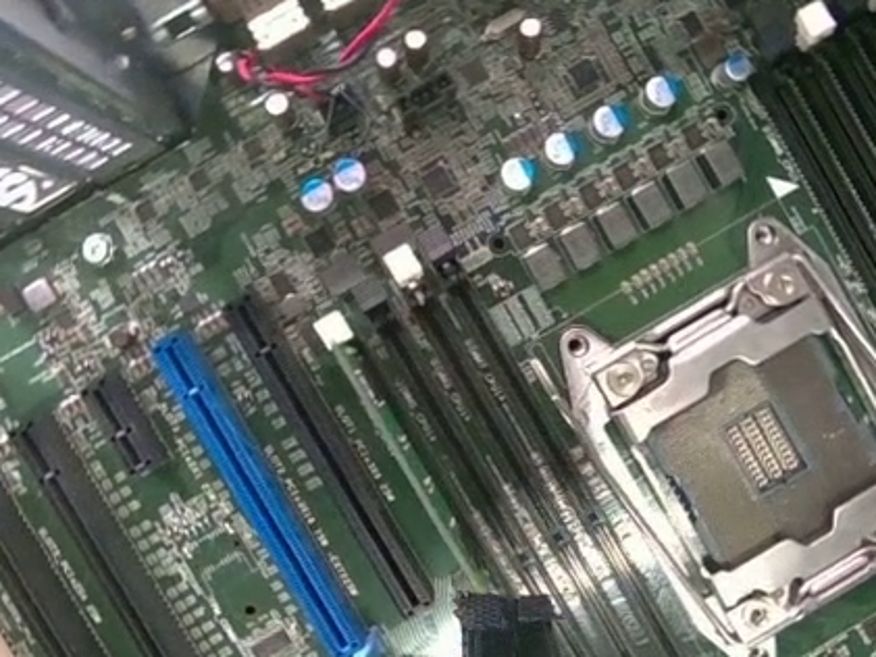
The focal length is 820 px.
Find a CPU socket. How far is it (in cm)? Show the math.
Pixel: (752, 425)
Edges: (688, 305), (855, 586)
Span in pixels = sqrt((855 - 688)^2 + (586 - 305)^2) = 327 px
Physical span: about 8.4 cm
Depth = focal length * physical span / span in pixels = 820 * 8.4 / 327 = 21.1 cm
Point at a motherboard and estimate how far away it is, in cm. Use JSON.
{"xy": [637, 310], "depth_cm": 21.1}
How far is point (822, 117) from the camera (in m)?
0.21
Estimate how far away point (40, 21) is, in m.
0.14
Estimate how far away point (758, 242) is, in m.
0.21
